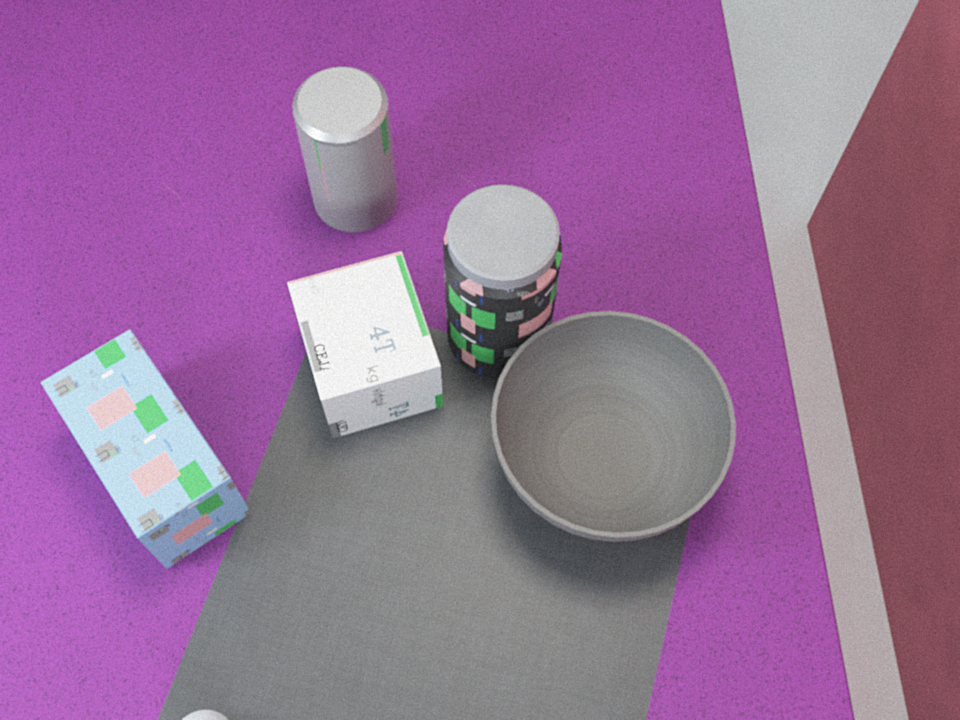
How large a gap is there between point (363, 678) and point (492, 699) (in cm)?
8.4

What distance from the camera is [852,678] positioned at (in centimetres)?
131.9

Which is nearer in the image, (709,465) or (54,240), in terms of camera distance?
(709,465)

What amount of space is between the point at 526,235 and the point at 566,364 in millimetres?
127

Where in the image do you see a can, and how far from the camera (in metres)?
(347, 147), 0.763 metres

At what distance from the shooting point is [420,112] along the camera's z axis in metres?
0.916

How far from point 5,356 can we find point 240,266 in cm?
18.3

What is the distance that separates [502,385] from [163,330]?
27.0 cm

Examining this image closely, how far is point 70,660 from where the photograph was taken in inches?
28.46

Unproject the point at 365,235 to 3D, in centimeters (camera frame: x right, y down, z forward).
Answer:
(-8.9, -9.7, 86.4)

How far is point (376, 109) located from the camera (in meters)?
0.765

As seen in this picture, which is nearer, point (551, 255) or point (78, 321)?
point (551, 255)

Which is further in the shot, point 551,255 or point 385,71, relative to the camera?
point 385,71

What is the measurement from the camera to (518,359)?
746 mm

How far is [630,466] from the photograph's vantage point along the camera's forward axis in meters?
0.778

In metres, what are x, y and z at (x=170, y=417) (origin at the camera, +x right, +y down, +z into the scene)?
(-0.200, 0.037, 0.717)

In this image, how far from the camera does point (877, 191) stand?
132.8 cm

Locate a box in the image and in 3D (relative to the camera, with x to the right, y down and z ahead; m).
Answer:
(367, 344), at (-0.076, -0.010, 0.746)

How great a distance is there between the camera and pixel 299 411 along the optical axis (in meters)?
0.799
